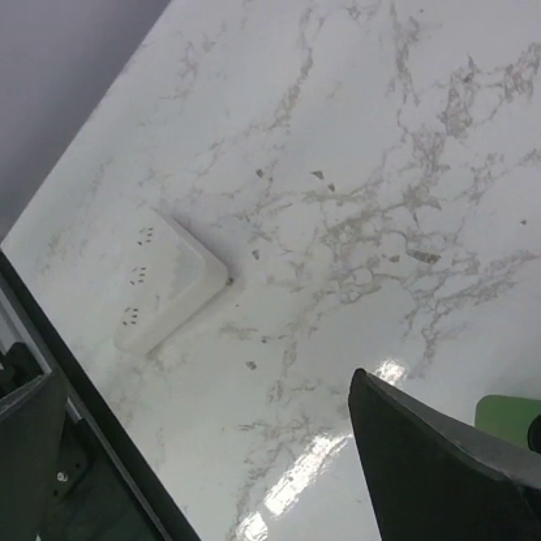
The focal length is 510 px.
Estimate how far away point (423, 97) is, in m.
0.429
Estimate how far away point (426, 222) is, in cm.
40.1
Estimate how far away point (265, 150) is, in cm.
50.4
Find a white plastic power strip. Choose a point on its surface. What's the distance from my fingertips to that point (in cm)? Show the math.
Where the fingertips would meet: pixel (206, 385), depth ≈ 14.9 cm
White plastic power strip: pixel (170, 280), depth ≈ 46.9 cm
Forward = object depth - fingertip depth = 46.9 - 14.9 = 32.0 cm
Right of the fingertips ≈ -3.7 cm
Down from the fingertips ≈ -5.1 cm
Distance = sqrt(forward^2 + right^2 + down^2) = sqrt(32.0^2 + (-3.7)^2 + (-5.1)^2) = 32.6 cm
